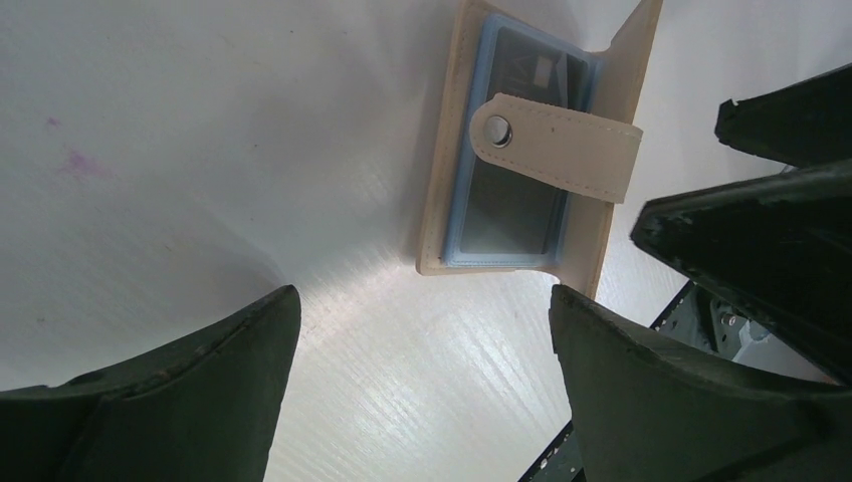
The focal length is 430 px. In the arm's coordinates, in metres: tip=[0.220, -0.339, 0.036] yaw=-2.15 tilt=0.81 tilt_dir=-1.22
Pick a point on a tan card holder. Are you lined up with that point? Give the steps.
Tan card holder: at (572, 148)
Going straight down, the gripper lands at: (387, 272)
Error right in the picture ≈ 0.027 m
Error up in the picture ≈ 0.050 m
Picture right, in the arm's axes = (cos(yaw), sin(yaw)) = (cos(-2.15), sin(-2.15)) = (-0.547, -0.837)
Picture up, in the arm's axes = (-sin(yaw), cos(yaw)) = (0.837, -0.547)
Move = error right · picture right + error up · picture up = 0.027 · (-0.547, -0.837) + 0.050 · (0.837, -0.547) = (0.027, -0.050) m
Target = tip + move = (0.220, -0.339) + (0.027, -0.050) = (0.247, -0.389) m
Distance to move = √(0.027² + (-0.050)²) = 0.057 m
Lined up (within 0.02 m)? 0.057 ≥ 0.02, so no
